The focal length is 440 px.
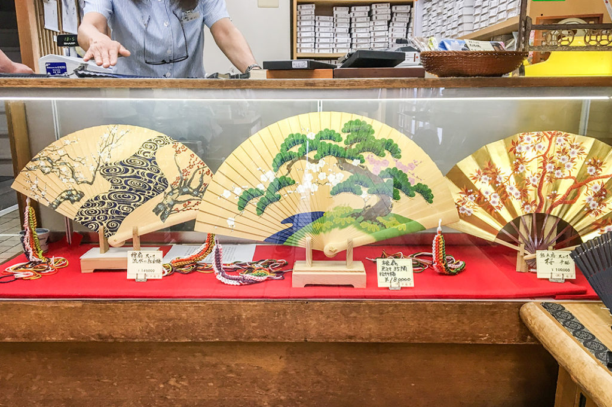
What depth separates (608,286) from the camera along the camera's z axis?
1221 millimetres

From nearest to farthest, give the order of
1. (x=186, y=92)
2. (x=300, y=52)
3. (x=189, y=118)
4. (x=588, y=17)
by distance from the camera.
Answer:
(x=186, y=92), (x=189, y=118), (x=588, y=17), (x=300, y=52)

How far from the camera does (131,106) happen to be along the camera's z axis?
61.6 inches

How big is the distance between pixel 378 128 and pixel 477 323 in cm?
69

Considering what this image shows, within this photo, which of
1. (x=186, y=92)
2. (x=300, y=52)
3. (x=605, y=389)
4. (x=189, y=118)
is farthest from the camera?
(x=300, y=52)

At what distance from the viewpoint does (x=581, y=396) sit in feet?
4.14

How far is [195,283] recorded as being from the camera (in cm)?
144

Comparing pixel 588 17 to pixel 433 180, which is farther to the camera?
pixel 588 17

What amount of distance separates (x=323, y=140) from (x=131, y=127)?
0.67m

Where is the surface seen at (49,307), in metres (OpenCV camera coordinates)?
(-0.78, 0.32, 1.34)

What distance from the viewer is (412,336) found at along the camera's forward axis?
1.37m

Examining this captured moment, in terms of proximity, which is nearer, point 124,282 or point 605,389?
point 605,389

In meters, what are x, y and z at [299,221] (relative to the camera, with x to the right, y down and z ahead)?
(-0.02, 0.06, 1.49)

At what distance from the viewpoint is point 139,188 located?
60.8 inches

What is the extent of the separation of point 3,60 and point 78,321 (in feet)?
3.72

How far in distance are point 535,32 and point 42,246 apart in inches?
77.0

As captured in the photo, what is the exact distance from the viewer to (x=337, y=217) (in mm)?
1481

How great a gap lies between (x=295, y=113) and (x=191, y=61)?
1.11 m

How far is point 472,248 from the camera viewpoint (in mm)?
1745

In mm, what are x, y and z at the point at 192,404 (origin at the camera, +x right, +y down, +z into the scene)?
(-382, 674, 1484)

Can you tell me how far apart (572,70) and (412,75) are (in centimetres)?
64

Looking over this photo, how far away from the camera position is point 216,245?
1477 millimetres

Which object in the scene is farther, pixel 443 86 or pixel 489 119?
pixel 489 119
